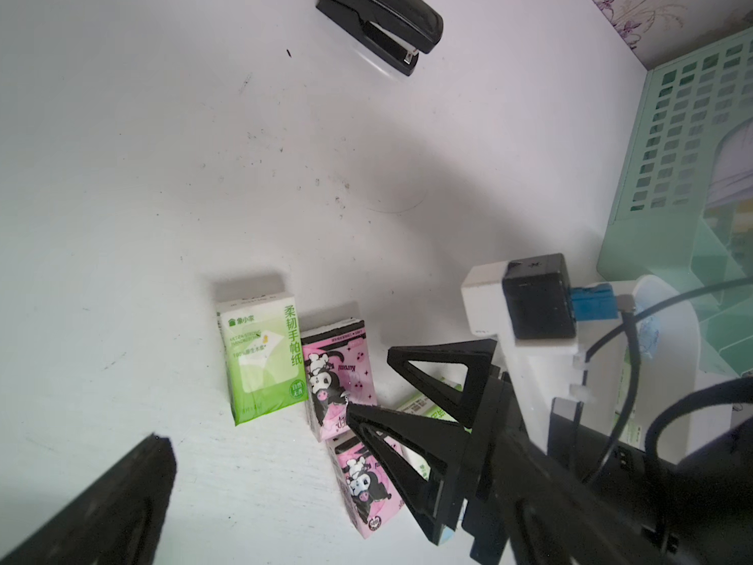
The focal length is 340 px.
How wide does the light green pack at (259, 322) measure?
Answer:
About 50 mm.
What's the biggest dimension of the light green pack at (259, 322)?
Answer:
About 74 mm.
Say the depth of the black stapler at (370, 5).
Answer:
About 274 mm.
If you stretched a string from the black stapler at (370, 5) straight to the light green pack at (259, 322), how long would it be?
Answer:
About 248 mm.
